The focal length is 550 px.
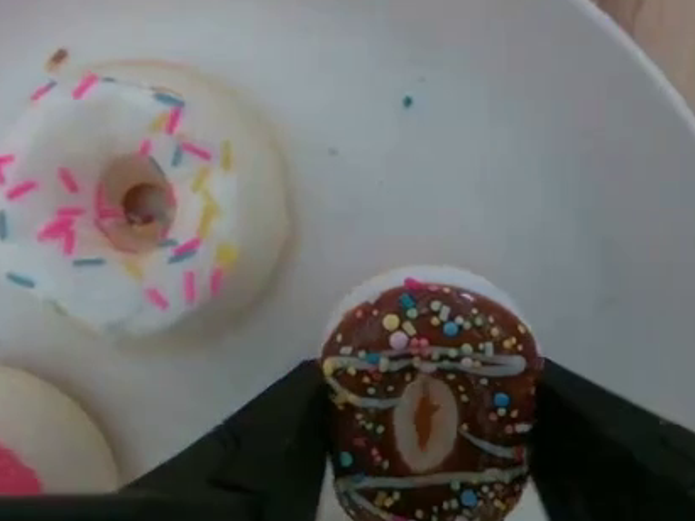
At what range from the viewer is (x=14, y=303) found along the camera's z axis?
4.16 inches

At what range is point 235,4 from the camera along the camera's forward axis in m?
0.096

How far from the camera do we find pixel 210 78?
0.099 m

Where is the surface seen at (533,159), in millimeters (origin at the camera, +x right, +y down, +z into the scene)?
(33, -18, 98)

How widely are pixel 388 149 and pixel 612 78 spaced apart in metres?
0.039

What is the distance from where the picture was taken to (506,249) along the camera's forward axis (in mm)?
103

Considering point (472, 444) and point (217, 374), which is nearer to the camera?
point (472, 444)

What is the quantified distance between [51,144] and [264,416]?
0.053 m

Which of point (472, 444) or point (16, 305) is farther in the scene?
point (16, 305)

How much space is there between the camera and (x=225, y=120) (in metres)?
0.086

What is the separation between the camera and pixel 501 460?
0.276ft

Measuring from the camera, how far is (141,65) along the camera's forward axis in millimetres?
95

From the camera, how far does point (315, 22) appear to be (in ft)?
0.316

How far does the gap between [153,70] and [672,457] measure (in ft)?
0.309

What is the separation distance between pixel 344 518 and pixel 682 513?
6.9 centimetres

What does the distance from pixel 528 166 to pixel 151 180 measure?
0.219ft

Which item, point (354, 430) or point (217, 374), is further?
point (217, 374)

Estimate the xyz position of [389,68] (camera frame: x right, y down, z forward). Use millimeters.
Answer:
(8, -34, 98)

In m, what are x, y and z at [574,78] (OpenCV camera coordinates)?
(0.037, -0.029, 0.088)

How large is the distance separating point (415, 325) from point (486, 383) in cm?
1.4

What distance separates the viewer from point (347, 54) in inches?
3.86
